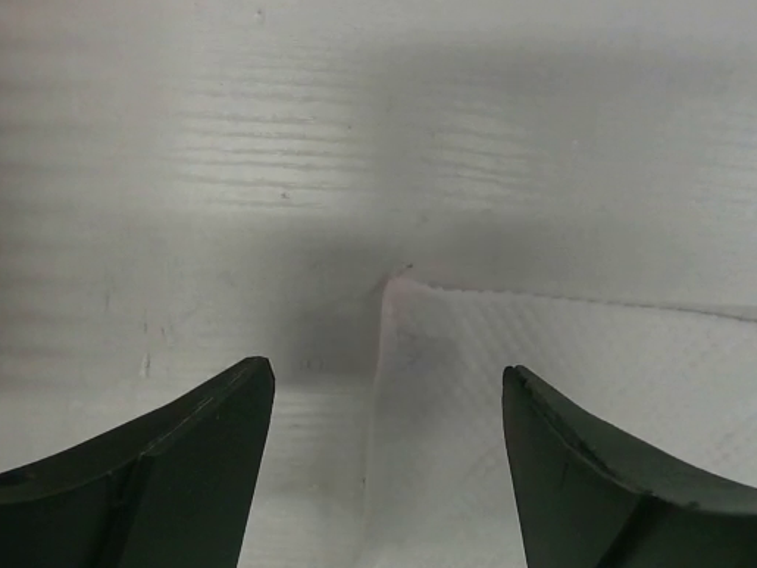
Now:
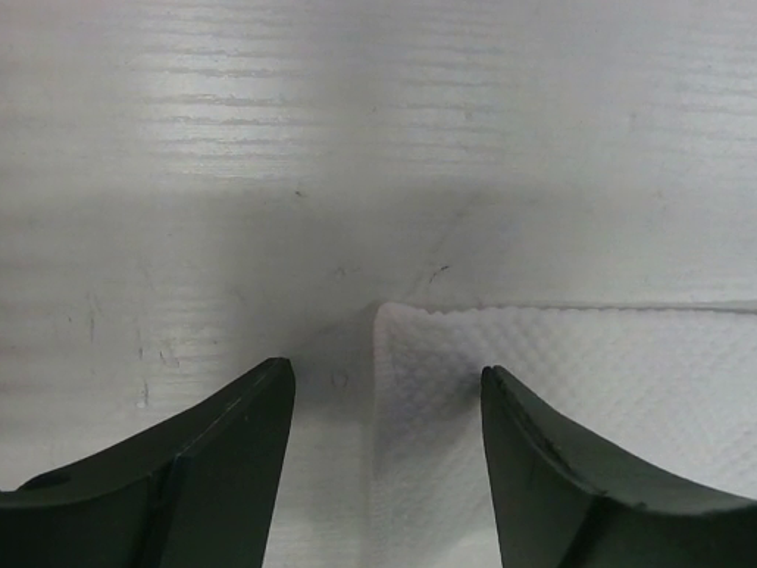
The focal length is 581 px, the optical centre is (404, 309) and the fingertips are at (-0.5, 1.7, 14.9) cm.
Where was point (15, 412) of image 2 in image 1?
[32, 373]
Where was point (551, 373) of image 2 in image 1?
[542, 353]
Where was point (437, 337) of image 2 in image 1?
[439, 310]
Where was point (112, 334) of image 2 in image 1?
[121, 312]
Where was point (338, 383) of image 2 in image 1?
[338, 354]
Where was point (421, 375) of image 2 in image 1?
[422, 344]
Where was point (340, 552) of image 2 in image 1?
[332, 514]
